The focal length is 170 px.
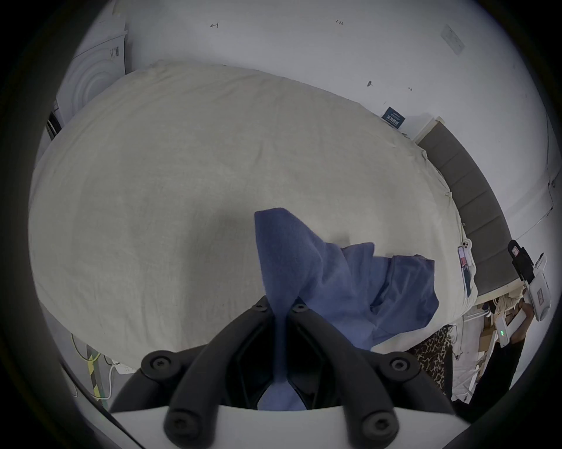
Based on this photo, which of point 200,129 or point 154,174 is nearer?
point 154,174

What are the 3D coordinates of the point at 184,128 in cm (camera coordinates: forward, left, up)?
(27.6, 20.8, 20.7)

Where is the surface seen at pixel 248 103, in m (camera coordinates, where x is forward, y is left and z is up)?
(0.380, 0.094, 0.341)

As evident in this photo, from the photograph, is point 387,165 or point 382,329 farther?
point 387,165

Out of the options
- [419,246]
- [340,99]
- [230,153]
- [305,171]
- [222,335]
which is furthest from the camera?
[340,99]

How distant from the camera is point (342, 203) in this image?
1.017 ft

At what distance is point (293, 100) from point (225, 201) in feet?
1.602

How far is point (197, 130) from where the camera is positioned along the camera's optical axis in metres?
0.282

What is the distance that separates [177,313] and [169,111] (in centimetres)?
44.3

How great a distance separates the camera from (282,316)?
0.091m

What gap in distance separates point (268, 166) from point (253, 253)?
16.4cm

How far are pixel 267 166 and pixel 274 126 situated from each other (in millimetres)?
147

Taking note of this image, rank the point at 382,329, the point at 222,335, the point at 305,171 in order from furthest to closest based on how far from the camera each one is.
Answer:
1. the point at 305,171
2. the point at 382,329
3. the point at 222,335

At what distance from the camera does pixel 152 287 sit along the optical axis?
156mm

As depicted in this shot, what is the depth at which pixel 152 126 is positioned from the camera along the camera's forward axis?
0.834ft

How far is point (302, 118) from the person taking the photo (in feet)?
1.377

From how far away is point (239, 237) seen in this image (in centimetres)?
22.1

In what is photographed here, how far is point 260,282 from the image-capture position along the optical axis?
0.670ft

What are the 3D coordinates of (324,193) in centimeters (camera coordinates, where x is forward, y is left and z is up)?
(30.6, -8.2, 5.9)

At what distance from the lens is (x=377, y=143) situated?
20.93 inches

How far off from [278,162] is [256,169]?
4.9 centimetres

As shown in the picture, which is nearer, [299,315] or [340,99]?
[299,315]

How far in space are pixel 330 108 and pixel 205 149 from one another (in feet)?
1.844
